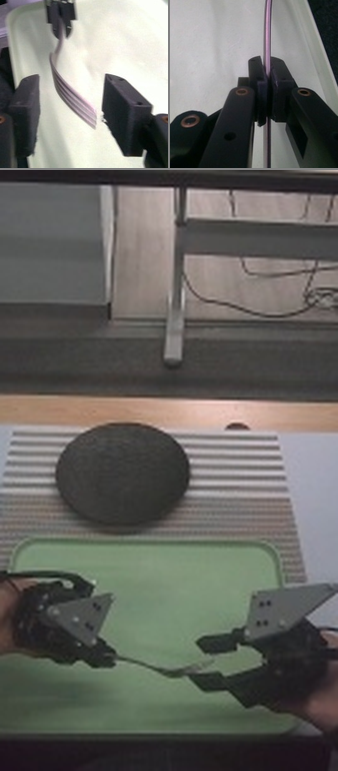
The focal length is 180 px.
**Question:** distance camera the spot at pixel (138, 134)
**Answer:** The depth is 0.080 m.

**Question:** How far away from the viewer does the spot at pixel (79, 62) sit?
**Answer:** 0.251 m.

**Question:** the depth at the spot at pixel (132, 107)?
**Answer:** It's about 0.077 m away.

